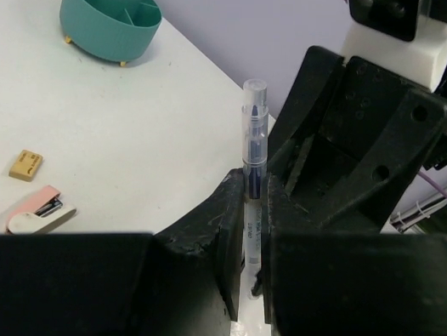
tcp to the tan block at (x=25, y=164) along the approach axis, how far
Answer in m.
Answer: around 0.135 meters
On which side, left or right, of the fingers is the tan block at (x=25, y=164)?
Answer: left
